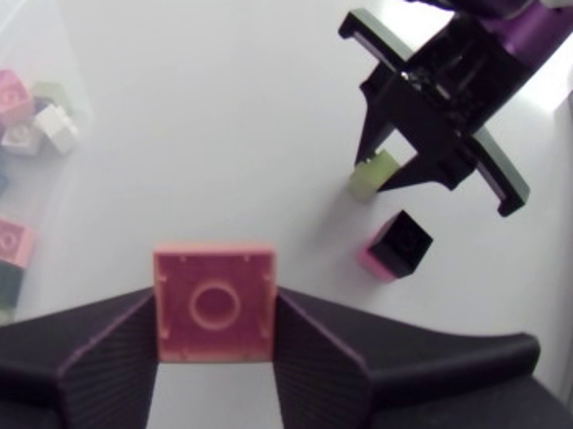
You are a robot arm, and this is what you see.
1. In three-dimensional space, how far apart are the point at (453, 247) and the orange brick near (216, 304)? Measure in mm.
Best guess: 254 millimeters.
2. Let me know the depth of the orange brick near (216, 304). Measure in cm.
That's 9.2 centimeters.
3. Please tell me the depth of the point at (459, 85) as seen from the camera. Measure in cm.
The camera is 17.8 centimeters from the point at (459, 85).
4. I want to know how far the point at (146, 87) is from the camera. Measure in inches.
The depth is 12.2 inches.
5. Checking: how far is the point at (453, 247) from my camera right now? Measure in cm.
29.0 centimeters from the camera.
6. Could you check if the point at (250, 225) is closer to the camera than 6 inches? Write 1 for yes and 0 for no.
0
